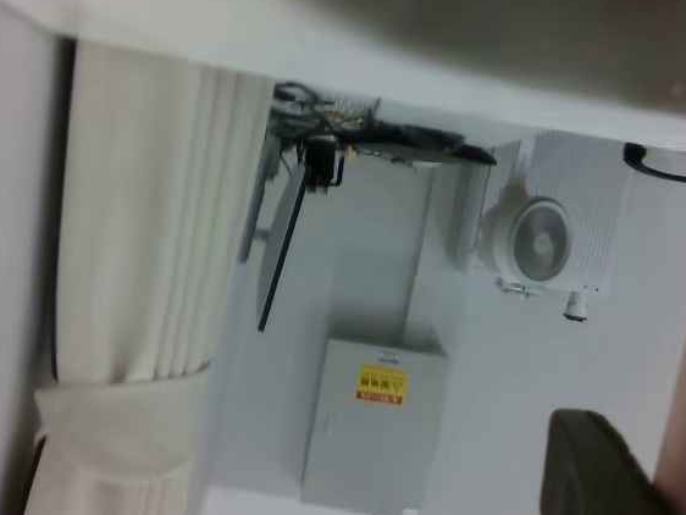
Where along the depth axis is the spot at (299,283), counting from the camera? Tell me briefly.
3.01 m.
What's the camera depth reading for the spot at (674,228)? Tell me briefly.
2.96 m or so.
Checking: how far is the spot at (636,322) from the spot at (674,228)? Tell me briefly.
Around 0.40 m, point to point.
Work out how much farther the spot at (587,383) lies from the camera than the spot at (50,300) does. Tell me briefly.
Roughly 2.36 m farther from the camera.
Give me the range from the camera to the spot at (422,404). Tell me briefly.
That's 3.07 m.
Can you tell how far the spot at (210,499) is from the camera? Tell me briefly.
About 3.14 m from the camera.
